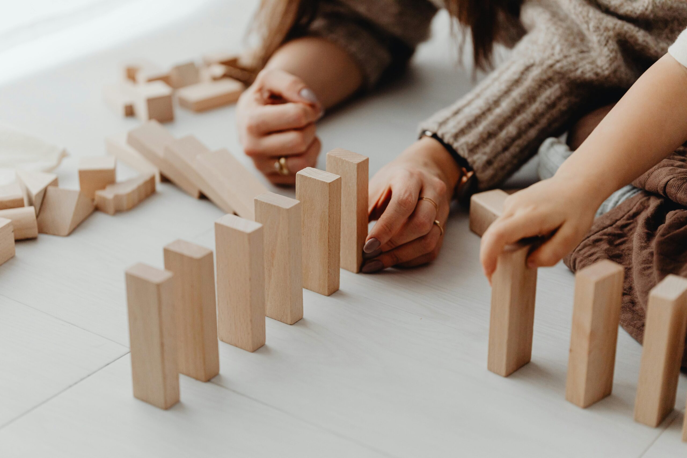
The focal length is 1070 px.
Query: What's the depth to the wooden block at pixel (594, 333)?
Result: roughly 53.8 centimetres
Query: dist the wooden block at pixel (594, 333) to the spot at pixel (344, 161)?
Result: roughly 19.2 centimetres
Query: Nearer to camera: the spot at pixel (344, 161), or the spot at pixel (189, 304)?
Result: the spot at pixel (189, 304)
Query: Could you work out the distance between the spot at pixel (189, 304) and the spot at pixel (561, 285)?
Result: roughly 24.6 centimetres
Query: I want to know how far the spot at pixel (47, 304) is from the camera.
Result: roughly 64.3 centimetres
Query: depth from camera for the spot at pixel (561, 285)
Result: roughly 67.0 centimetres
